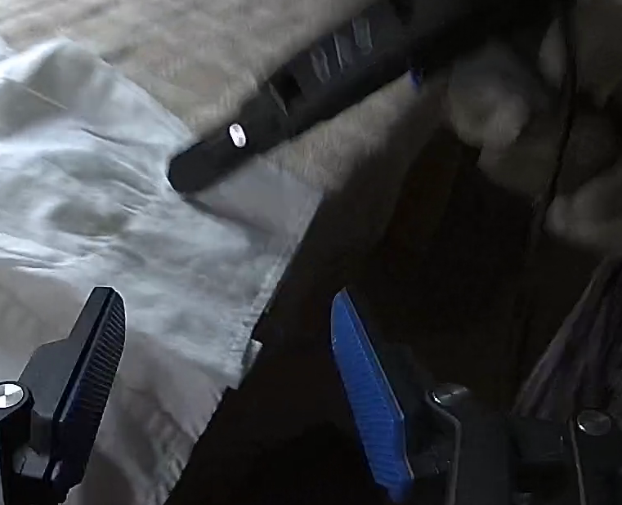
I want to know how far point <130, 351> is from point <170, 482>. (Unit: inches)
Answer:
approx 1.6 in
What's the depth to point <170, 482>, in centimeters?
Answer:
13.3 cm from the camera.
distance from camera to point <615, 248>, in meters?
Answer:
The camera is 0.185 m from point <615, 248>.
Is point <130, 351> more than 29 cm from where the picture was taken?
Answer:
No
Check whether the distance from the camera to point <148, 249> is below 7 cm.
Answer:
No
